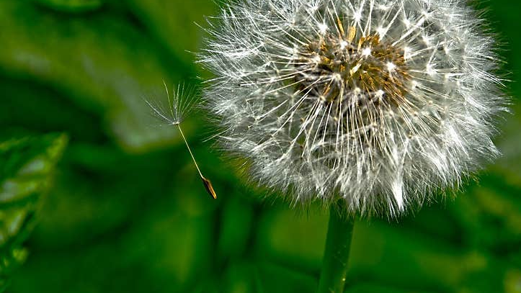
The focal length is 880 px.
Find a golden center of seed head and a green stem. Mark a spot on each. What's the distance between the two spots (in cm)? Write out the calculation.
Golden center of seed head: pixel (352, 68), depth ≈ 13.0 cm
Green stem: pixel (336, 254), depth ≈ 13.2 cm
Difference in the image plane ≈ 2.8 cm
Depth difference = 13.2 - 13.0 = 0.2 cm
Straight-line distance = √(difference in the image plane² + depth difference²) = √(2.8² + 0.2²) = 2.8 cm
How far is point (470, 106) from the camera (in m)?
0.14
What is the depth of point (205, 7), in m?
0.20
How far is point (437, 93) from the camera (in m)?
0.14
